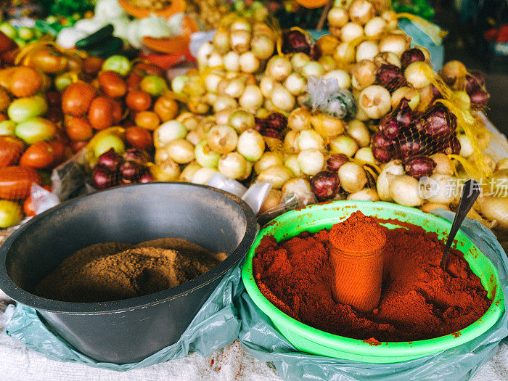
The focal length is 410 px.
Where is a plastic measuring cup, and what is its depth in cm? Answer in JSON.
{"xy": [357, 277], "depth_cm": 50.6}
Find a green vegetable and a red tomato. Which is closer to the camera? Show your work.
Green vegetable: pixel (96, 38), depth: about 136.9 cm
Red tomato: pixel (38, 155), depth: about 95.3 cm
Compare the depths: 95.3 < 136.9
Closer to the camera: red tomato
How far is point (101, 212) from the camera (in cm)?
71.9
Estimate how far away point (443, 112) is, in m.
0.799
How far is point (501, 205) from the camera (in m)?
0.757
